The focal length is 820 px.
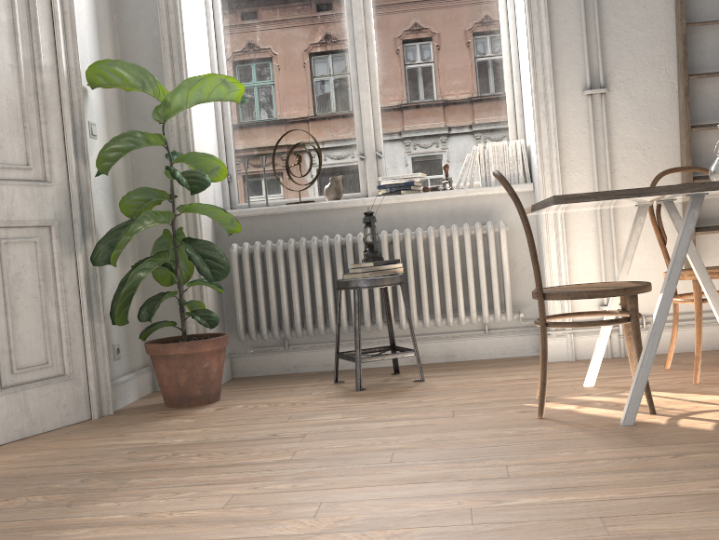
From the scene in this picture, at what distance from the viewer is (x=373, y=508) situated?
211 cm

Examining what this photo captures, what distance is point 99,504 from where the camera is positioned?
7.82 ft

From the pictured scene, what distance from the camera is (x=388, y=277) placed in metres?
3.95

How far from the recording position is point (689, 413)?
9.25ft

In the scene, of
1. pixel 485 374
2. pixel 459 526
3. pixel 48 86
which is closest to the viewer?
pixel 459 526

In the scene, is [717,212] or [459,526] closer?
[459,526]

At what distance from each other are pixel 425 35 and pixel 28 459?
3.11 metres

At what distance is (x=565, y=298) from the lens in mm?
2909

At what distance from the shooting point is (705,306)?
13.6 ft

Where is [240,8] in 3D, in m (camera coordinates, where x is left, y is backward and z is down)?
(0.70, -4.87, -1.53)

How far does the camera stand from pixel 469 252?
14.3ft

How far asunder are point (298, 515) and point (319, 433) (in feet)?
3.07

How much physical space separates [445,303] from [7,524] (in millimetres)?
2757

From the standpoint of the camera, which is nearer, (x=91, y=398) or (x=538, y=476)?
(x=538, y=476)

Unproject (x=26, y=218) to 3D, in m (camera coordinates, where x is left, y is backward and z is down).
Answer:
(1.41, -3.54, -0.22)

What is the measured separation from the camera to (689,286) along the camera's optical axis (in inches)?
164

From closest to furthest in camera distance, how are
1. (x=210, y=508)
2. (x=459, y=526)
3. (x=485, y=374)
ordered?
(x=459, y=526)
(x=210, y=508)
(x=485, y=374)

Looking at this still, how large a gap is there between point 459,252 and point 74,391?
2.11 meters

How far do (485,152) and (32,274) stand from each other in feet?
7.85

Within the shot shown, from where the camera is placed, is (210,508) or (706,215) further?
(706,215)

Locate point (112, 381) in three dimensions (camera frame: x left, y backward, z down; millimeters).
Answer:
(1182, -3978, 532)

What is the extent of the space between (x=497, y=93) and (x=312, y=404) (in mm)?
2185

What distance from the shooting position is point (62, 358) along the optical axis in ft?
12.1
